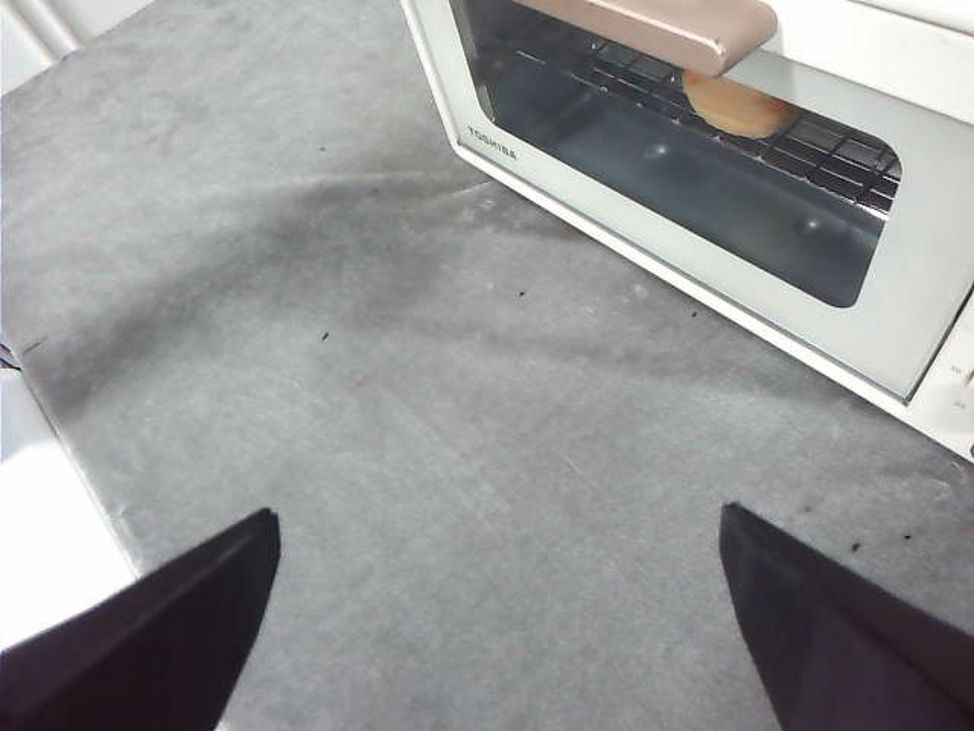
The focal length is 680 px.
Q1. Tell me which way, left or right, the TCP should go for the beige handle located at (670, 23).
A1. right

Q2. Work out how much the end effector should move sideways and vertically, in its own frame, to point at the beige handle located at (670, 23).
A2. 1.9in to the right, 3.6in up

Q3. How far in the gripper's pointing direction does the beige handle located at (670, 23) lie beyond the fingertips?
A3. 4.7in

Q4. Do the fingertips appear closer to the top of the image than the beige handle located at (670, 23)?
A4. no

